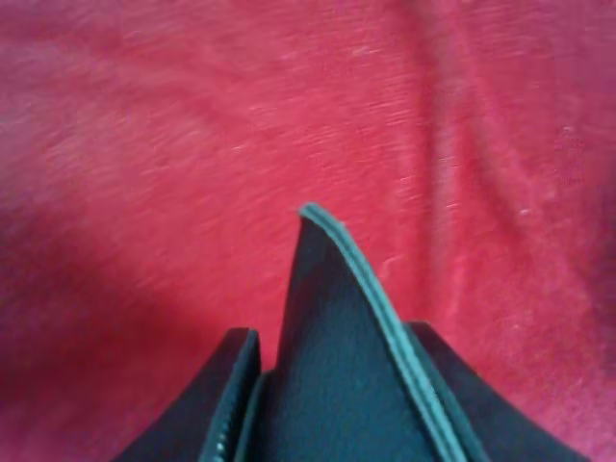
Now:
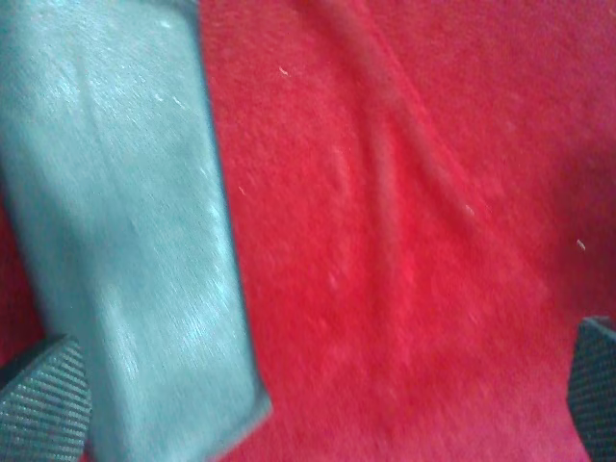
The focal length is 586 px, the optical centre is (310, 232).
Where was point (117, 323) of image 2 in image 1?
moved
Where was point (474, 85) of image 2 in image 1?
[539, 83]
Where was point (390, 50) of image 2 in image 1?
[461, 38]
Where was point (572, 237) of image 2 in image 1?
out of view
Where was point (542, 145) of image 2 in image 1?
[596, 153]
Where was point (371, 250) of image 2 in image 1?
[423, 246]
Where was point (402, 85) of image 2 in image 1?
[470, 75]
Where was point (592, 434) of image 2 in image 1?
on the gripper
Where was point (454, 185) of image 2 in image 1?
[510, 185]
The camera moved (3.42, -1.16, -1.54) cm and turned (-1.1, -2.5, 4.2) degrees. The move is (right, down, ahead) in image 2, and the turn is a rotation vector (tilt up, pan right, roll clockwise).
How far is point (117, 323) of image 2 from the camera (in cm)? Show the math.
In image 1: it moved, so can't triangulate
Depth: about 19.2 cm
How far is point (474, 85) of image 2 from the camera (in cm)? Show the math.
In image 1: (539, 83)
Lens distortion: small
Without the rotation = (539, 83) rotated by (1.1, 2.5, -4.2) degrees = (558, 50)
Disparity in x = 558 - 474 = 84 px
Pixels from centre = 558 - 310 = 248 px
Depth = (focal length * move right - pixels from centre * move ahead) / disparity = (586 * 3.42 - 248 * (-1.54)) / 84 = (2004.12 - (-381.92)) / 84 = 2386.04 / 84 = 28.4 cm
